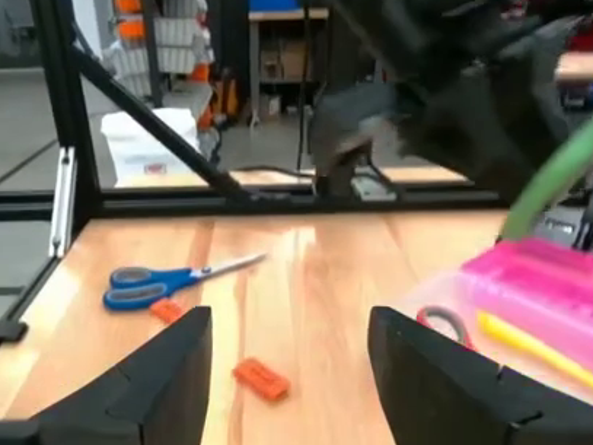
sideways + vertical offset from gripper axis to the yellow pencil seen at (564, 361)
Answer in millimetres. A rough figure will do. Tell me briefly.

Shift 245 millimeters right and 164 millimeters down.

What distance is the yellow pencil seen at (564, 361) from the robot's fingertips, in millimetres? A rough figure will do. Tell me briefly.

roughly 369 millimeters

